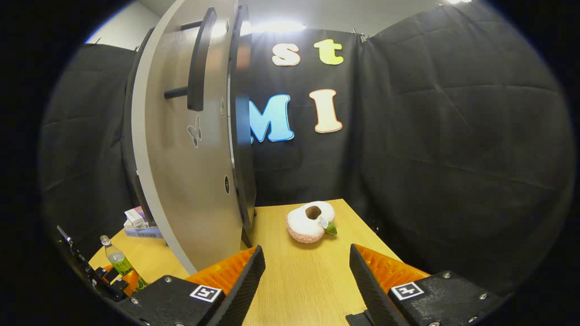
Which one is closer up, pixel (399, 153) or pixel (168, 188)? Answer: pixel (168, 188)
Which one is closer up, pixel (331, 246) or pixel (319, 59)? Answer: pixel (331, 246)
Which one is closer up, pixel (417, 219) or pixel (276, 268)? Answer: pixel (276, 268)
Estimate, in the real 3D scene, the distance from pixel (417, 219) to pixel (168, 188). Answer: 84.7 centimetres
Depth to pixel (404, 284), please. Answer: 6.5 centimetres
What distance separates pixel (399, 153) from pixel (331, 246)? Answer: 56.2 centimetres
